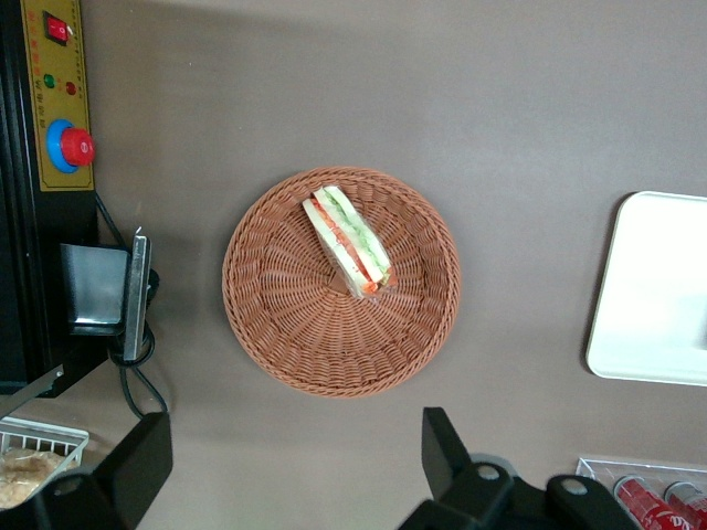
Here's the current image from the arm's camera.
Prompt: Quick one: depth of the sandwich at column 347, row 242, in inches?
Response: Approx. 18.4in

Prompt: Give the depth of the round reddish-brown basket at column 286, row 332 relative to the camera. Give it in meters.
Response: Approx. 0.581m

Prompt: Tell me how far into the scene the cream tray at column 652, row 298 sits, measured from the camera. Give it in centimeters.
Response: Approx. 59.6cm

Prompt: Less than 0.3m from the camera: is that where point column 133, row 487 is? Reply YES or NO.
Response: YES

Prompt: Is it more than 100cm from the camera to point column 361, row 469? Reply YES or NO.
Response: NO

